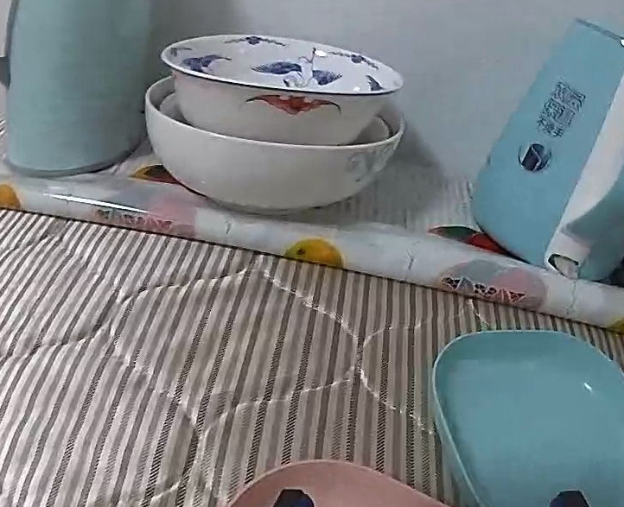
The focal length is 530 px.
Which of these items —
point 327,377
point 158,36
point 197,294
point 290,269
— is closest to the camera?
point 327,377

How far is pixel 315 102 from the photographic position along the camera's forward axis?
12.73 inches

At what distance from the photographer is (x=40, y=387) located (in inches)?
10.19

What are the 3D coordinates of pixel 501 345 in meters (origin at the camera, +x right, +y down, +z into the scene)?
(0.114, 0.054, 0.301)

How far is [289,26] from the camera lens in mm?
461

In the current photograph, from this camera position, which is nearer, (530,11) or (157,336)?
(157,336)

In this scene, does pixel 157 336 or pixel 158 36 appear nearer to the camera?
pixel 157 336

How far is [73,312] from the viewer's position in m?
0.30

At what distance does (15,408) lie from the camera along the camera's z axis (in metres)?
0.25

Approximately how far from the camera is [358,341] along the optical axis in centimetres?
31.9

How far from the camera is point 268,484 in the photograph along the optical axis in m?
0.20

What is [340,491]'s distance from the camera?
21.0cm

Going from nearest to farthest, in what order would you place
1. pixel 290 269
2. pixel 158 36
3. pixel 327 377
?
1. pixel 327 377
2. pixel 290 269
3. pixel 158 36

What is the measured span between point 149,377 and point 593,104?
33.7cm

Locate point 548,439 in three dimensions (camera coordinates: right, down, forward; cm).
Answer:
(13.5, 10.6, 27.0)

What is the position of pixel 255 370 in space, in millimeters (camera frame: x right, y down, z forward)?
(-32, 64, 289)

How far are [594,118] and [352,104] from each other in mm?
169

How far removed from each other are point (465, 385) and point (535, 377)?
52 mm

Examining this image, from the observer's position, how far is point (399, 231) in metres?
0.39

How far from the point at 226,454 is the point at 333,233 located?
0.545ft

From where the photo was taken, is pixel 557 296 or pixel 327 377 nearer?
pixel 327 377

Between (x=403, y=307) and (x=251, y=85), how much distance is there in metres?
0.17

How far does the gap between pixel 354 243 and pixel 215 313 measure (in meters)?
0.10
